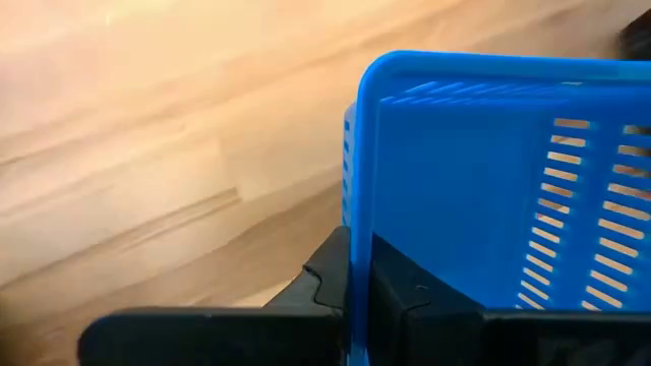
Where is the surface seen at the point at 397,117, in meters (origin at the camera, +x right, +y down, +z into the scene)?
(0.033, -0.033, 0.158)

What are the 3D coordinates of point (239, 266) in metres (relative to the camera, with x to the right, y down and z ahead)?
(-0.060, 0.055, 0.224)

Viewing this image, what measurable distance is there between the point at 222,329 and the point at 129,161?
8.59 inches

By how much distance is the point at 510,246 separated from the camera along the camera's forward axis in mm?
181

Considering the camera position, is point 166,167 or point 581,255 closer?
point 581,255

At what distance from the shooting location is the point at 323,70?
21.7 centimetres

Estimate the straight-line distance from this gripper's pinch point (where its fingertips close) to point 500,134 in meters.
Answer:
0.108

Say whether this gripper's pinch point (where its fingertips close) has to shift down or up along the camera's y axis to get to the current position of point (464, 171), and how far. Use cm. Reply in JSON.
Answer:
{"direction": "up", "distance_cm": 2.7}

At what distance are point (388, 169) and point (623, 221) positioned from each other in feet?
0.341

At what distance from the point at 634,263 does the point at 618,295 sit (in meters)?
0.016

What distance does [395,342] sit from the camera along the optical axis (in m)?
0.064

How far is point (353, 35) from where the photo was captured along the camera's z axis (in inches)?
8.58

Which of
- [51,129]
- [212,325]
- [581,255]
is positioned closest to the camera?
[212,325]

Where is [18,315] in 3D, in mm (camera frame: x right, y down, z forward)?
(-194, 81, 205)

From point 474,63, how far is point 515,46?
20.3 centimetres

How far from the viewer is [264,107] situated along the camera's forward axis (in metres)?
0.218

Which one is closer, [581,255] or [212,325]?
[212,325]

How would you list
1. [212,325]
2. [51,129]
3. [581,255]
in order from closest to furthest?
[212,325] → [581,255] → [51,129]

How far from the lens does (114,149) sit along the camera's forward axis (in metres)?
0.213

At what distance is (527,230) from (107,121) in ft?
0.865

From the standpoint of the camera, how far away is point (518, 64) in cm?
7.4

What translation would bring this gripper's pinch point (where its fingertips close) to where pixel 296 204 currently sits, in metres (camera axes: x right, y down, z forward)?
(-0.032, -0.006, 0.116)

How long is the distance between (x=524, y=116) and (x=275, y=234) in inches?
6.42

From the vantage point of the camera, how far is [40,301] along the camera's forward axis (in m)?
0.207

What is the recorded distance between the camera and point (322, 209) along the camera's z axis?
0.226 meters

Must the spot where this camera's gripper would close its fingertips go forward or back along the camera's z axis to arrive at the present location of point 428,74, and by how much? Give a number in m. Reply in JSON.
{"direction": "back", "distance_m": 0.037}
